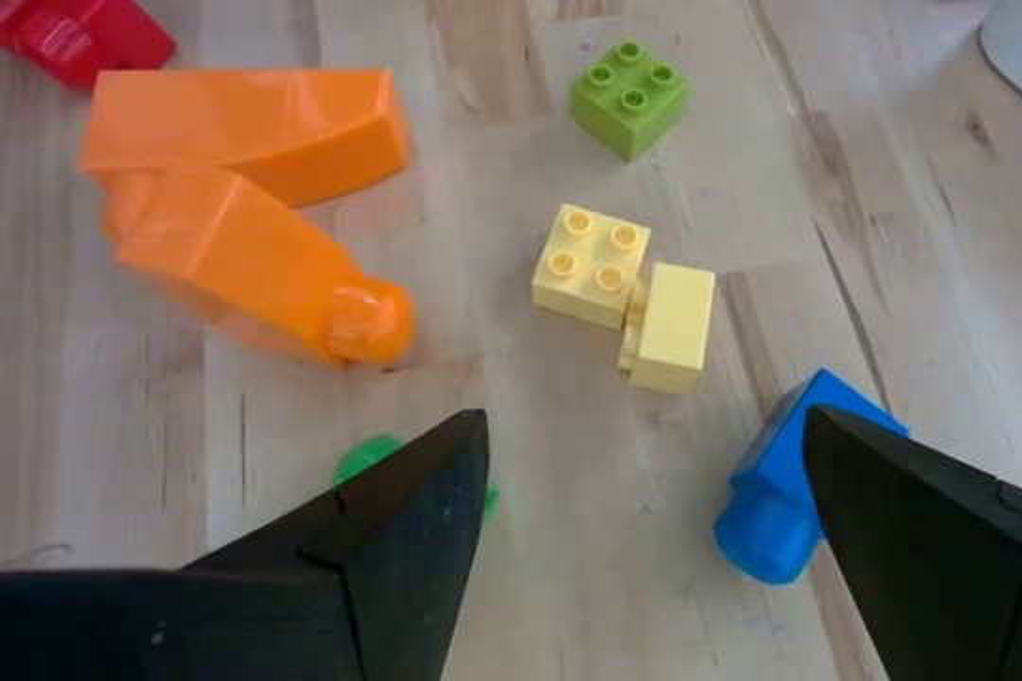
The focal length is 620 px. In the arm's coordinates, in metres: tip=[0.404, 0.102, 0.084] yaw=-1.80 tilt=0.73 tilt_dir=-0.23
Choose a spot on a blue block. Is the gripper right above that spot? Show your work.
Blue block: at (795, 502)
Spot straight below the gripper: (638, 502)
Gap right in the image ≈ 0.042 m
Gap up in the image ≈ -0.004 m
Image right, in the arm's axes = (cos(yaw), sin(yaw)) = (cos(-1.80), sin(-1.80)) = (-0.227, -0.974)
Image up, in the arm's axes = (-sin(yaw), cos(yaw)) = (0.974, -0.227)
Move = gap right × image right + gap up × image up = 0.042 × (-0.227, -0.974) + (-0.004) × (0.974, -0.227) = (-0.013, -0.040) m
New position = tip + move = (0.404, 0.102) + (-0.013, -0.040) = (0.391, 0.062) m
Length of the move = √((-0.013)² + (-0.040)²) = 0.042 m
Lined up (within 0.02 m)? 0.042 ≥ 0.02, so no
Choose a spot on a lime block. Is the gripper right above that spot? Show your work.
Lime block: at (631, 86)
Spot straight below the gripper: (638, 502)
Gap right in the image ≈ -0.001 m
Gap up in the image ≈ 0.147 m
Image right, in the arm's axes = (cos(yaw), sin(yaw)) = (cos(-1.80), sin(-1.80)) = (-0.227, -0.974)
Image up, in the arm's axes = (-sin(yaw), cos(yaw)) = (0.974, -0.227)
Move = gap right × image right + gap up × image up = -0.001 × (-0.227, -0.974) + 0.147 × (0.974, -0.227) = (0.143, -0.032) m
New position = tip + move = (0.404, 0.102) + (0.143, -0.032) = (0.547, 0.070) m
Length of the move = √(0.143² + (-0.032)²) = 0.147 m
Lined up (within 0.02 m)? 0.147 ≥ 0.02, so no
